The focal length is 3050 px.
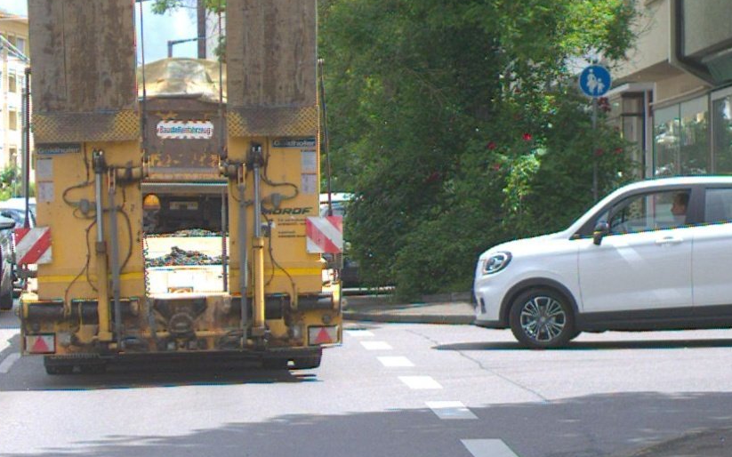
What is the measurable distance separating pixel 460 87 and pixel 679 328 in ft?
42.5

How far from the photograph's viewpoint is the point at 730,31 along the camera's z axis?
146 ft

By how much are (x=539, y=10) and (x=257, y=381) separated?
16.9 meters

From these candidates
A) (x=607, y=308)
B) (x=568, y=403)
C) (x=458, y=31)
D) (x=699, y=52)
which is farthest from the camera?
(x=699, y=52)

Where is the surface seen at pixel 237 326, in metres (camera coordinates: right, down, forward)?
(-1.00, 0.76, 23.66)

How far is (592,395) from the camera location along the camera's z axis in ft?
73.2

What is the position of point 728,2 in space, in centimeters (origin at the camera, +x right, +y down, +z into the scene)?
(527, -328, 4463)

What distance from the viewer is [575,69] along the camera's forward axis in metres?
40.2

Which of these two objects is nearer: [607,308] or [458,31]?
[607,308]

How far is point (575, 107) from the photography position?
132 feet

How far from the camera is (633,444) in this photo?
1834 cm

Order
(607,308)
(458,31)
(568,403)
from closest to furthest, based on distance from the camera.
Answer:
(568,403) → (607,308) → (458,31)

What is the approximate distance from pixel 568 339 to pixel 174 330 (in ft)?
19.2

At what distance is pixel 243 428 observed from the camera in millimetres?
19578

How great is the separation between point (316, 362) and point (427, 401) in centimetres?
339

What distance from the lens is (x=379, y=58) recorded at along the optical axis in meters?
41.5

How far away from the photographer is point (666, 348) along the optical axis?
92.9 feet

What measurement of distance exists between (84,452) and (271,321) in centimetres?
577

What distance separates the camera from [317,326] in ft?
77.5

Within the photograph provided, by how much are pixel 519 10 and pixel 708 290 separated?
519 inches

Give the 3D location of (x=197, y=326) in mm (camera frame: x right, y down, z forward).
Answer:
(-1307, 757, 23641)
